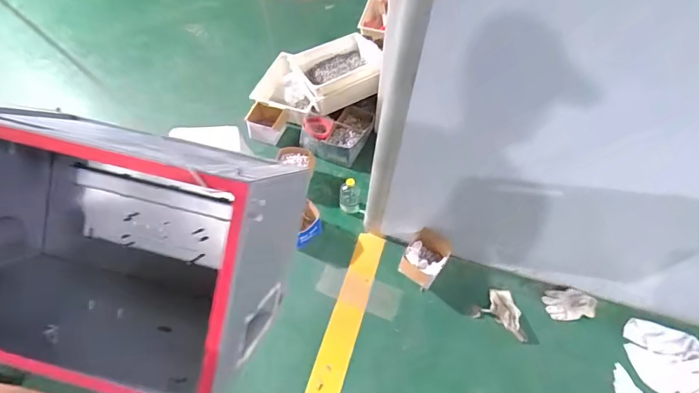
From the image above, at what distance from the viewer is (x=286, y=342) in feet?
4.222

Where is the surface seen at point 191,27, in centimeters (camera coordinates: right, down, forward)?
(-87.9, -94.2, 219.8)

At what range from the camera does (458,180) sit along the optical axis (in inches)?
49.83

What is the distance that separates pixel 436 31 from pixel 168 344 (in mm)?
792

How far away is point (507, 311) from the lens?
1.371 m

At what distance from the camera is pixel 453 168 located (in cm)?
123.8

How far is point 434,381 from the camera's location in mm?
1237

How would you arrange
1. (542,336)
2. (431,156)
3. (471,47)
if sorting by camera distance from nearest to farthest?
1. (471,47)
2. (431,156)
3. (542,336)

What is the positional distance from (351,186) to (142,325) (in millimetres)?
963

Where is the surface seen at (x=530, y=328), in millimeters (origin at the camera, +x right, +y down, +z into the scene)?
(635, 463, 1378)

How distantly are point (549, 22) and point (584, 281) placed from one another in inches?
36.91

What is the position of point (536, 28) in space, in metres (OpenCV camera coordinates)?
(0.424, -0.381, 0.892)

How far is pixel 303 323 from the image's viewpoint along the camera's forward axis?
1.332 metres

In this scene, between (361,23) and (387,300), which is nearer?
(387,300)

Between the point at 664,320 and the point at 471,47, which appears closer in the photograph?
the point at 471,47

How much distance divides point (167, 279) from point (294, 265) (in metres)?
0.632

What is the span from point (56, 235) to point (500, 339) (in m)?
1.304

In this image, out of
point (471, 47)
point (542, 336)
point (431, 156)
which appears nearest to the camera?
point (471, 47)

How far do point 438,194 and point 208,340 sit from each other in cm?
100.1

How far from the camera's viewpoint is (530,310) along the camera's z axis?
4.604ft

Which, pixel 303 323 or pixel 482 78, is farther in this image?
pixel 303 323

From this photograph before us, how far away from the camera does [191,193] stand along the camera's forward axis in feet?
2.484

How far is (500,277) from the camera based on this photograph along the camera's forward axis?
1.453 metres
